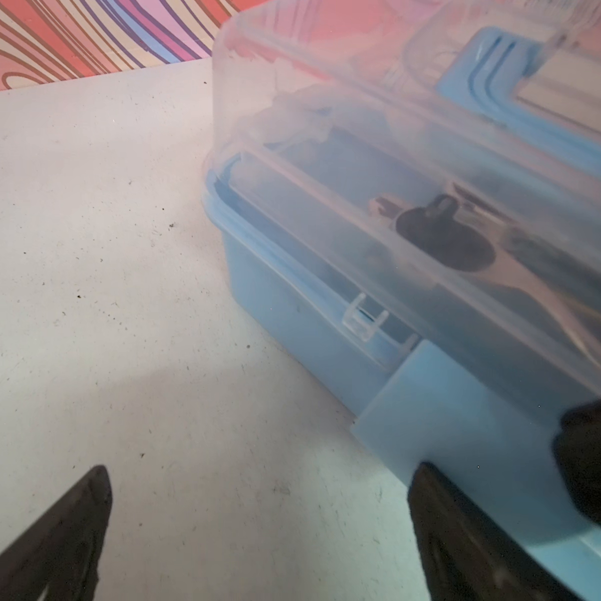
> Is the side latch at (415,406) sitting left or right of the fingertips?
right
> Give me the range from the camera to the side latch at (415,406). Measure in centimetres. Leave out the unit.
9.0
